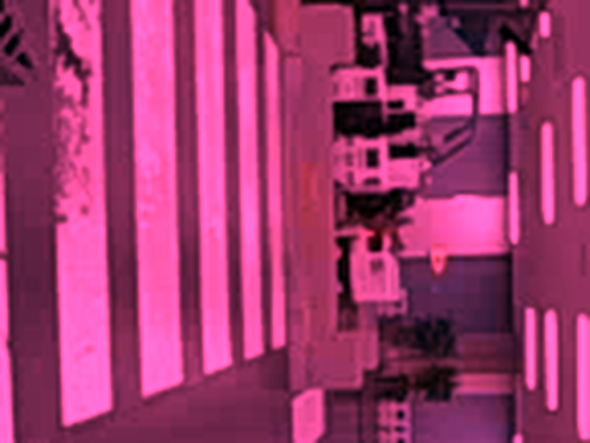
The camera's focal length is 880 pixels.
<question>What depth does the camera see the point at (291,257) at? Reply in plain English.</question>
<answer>Roughly 23.3 feet.</answer>
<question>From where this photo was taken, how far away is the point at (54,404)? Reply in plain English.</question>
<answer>The depth is 8.6 feet.</answer>
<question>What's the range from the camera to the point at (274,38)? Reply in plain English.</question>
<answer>The depth is 22.2 feet.</answer>
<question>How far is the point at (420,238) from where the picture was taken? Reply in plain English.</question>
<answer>About 42.6 feet.</answer>
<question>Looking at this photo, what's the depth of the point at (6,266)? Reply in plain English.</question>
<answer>Close to 7.8 feet.</answer>
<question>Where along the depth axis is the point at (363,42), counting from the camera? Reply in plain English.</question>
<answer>The camera is 31.8 feet from the point at (363,42).</answer>
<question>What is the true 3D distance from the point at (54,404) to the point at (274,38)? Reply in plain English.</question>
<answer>Estimated: 15.1 feet.</answer>
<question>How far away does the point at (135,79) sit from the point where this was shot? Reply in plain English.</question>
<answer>About 11.5 feet.</answer>
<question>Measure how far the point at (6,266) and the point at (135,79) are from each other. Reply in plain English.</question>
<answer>About 4.3 feet, straight-line.</answer>
